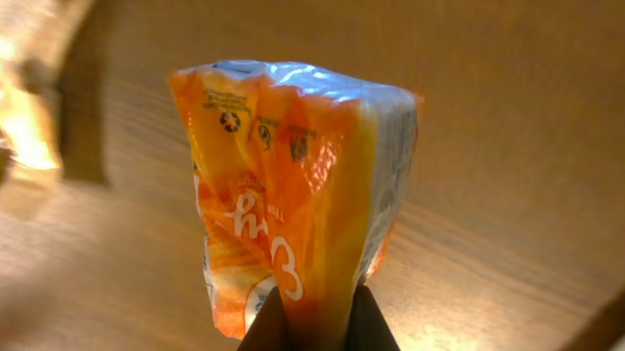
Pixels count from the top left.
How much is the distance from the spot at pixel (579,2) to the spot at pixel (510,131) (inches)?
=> 3.7 in
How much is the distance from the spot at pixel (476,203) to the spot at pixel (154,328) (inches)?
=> 11.7 in
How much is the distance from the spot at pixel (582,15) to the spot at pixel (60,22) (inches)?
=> 14.1 in
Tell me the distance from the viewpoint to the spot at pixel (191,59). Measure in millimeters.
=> 276 mm
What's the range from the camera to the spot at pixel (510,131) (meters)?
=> 0.261 m
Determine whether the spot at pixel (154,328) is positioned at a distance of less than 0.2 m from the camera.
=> no
